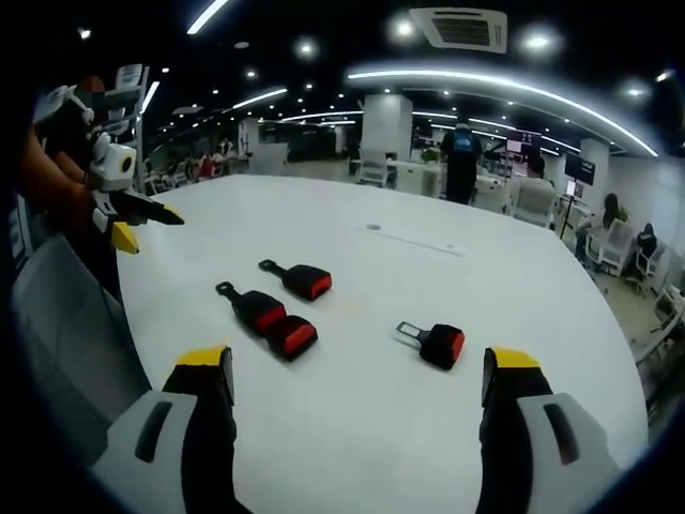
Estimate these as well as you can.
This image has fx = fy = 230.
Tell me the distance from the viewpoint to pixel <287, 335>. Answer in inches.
It's roughly 9.4 in from the lens.

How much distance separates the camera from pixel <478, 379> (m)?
I'd say 0.214 m.

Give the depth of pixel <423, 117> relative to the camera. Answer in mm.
Roughly 4028 mm.

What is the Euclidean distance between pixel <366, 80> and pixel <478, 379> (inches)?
186.3 in or so.

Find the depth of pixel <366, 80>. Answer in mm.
It's 3409 mm away.

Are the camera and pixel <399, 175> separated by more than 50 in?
yes

